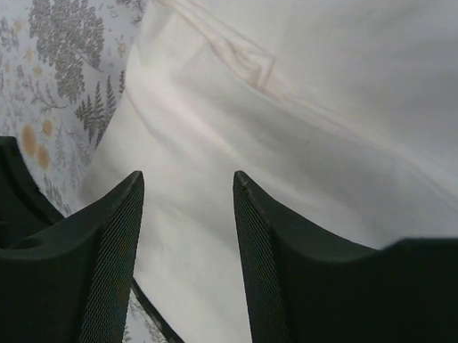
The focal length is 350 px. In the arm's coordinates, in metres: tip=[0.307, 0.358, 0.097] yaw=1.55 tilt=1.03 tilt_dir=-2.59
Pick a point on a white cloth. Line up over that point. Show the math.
White cloth: pixel (347, 115)
Where the gripper would land: (279, 158)
Offset right in the image ≈ 0.038 m
Offset up in the image ≈ 0.026 m
Image right, in the arm's axes = (cos(yaw), sin(yaw)) = (cos(1.55), sin(1.55)) = (0.021, 1.000)
Image up, in the arm's axes = (-sin(yaw), cos(yaw)) = (-1.000, 0.021)
Move = offset right × image right + offset up × image up = 0.038 × (0.021, 1.000) + 0.026 × (-1.000, 0.021) = (-0.025, 0.039) m
New position = tip + move = (0.307, 0.358) + (-0.025, 0.039) = (0.282, 0.397) m
Distance to move = √((-0.025)² + 0.039²) = 0.046 m
Lined up already (within 0.02 m)? 0.046 ≥ 0.02, so no
